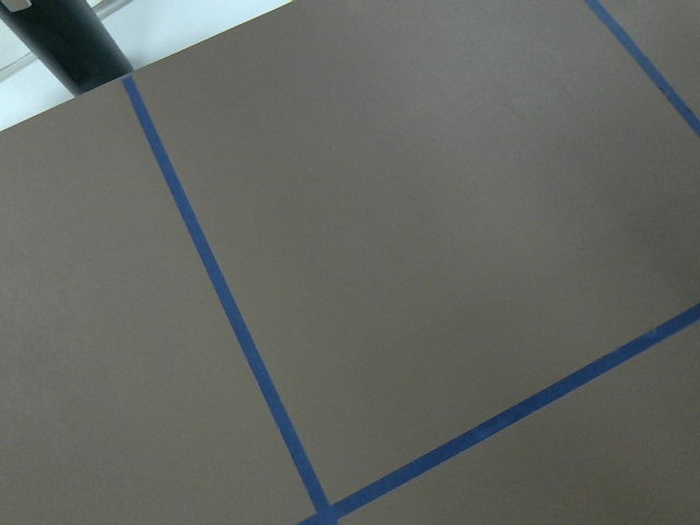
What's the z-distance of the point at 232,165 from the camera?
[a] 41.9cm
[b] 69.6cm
a
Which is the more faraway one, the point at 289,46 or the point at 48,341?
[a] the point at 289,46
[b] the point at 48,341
a
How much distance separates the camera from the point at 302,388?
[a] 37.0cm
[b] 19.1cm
a
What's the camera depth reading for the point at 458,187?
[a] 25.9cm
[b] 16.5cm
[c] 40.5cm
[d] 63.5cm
c
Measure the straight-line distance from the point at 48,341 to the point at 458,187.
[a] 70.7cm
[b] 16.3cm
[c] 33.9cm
c
